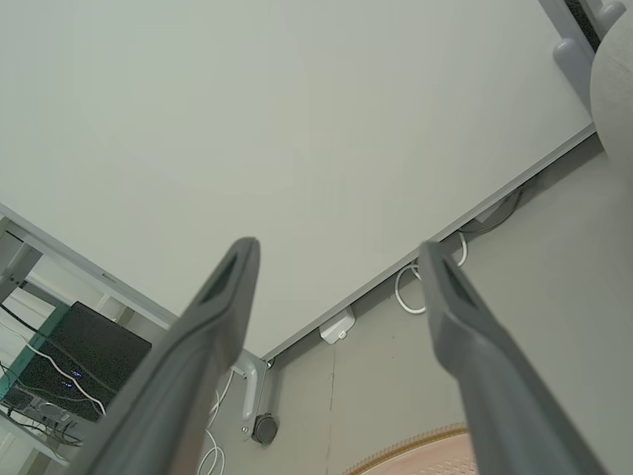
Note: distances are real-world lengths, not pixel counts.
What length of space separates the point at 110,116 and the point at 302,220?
1.296 ft

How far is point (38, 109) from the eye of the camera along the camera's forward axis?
0.725 meters

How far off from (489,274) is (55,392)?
1.774 metres

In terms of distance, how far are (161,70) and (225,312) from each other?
70.2cm

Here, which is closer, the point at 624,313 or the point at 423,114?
the point at 624,313

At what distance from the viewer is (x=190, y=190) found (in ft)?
2.634

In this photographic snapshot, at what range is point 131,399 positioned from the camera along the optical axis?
0.067 meters

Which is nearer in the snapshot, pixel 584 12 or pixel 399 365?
pixel 584 12

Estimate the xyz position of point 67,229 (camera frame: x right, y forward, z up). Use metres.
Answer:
(-0.524, 0.870, 0.017)

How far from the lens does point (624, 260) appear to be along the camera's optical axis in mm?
571

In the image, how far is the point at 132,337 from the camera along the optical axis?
2.340 m

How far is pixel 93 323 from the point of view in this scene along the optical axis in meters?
2.175

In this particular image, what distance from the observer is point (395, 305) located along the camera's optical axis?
3.025 feet

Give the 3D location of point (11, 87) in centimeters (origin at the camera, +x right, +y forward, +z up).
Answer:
(-52.7, 70.4, 26.0)

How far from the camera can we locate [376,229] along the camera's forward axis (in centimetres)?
83.2

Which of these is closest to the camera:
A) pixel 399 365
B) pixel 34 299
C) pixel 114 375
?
pixel 399 365

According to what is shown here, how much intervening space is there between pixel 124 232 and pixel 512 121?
799 millimetres

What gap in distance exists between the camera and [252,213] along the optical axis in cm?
82.5

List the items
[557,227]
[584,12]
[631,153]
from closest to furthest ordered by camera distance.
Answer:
[631,153] < [584,12] < [557,227]

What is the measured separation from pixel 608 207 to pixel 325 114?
0.514 meters

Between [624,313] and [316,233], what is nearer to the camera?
[624,313]

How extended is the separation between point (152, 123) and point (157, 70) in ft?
0.314

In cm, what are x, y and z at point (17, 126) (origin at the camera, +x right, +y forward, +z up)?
(-54.4, 74.5, 20.2)
